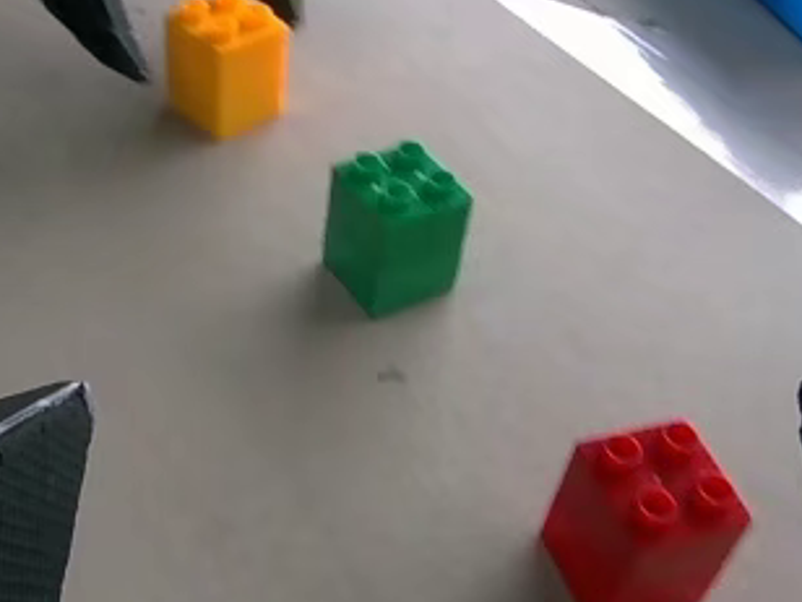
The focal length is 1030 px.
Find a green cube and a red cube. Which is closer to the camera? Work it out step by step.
Green cube: pixel (397, 217), depth ≈ 27.7 cm
Red cube: pixel (647, 519), depth ≈ 21.3 cm
Compare the depths: 21.3 < 27.7
Closer to the camera: red cube
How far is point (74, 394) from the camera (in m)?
0.10
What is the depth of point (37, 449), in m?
0.09
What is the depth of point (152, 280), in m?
0.30
